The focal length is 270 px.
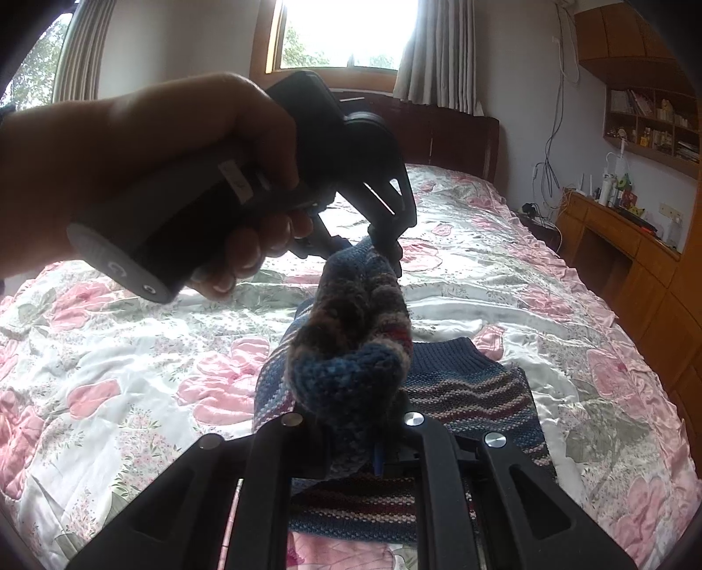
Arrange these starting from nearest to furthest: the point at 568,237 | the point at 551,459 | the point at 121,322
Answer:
the point at 551,459
the point at 121,322
the point at 568,237

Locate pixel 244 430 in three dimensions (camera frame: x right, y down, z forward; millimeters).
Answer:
(-121, 148, 263)

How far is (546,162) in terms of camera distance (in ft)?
4.661

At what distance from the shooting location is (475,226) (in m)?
0.860

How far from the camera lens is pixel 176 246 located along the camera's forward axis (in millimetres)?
71

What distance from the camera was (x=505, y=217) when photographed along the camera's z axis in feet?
3.355

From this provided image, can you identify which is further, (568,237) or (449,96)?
(568,237)

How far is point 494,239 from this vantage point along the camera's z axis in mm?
771

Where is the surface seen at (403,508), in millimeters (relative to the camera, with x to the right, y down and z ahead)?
(49, 194, 191)

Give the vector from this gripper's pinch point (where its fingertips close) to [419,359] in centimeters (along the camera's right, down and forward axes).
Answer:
(9.3, 4.5, 22.5)

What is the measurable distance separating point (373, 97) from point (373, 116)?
167.4 centimetres

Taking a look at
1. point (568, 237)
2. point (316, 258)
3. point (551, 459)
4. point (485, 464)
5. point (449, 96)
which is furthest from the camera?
point (568, 237)

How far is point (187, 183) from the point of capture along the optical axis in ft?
0.234

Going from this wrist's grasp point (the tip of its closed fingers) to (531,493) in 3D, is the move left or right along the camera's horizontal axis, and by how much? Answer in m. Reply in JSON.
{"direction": "right", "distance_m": 0.046}

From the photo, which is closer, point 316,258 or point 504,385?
point 504,385

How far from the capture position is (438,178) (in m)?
1.230

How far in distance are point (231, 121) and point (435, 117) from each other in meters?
1.735

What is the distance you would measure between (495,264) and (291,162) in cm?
64.5

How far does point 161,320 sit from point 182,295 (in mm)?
68

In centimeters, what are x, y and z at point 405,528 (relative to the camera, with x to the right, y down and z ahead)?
(4.9, 20.7, 17.3)

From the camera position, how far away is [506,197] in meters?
1.623

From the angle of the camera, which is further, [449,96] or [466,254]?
[449,96]

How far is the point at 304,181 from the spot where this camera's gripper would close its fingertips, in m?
0.103

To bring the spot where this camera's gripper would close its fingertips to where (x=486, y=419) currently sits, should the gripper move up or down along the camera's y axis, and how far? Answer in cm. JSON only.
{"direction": "down", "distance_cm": 10.0}

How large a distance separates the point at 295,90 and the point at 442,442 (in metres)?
0.162

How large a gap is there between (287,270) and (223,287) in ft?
1.568

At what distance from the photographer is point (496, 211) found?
1081 mm
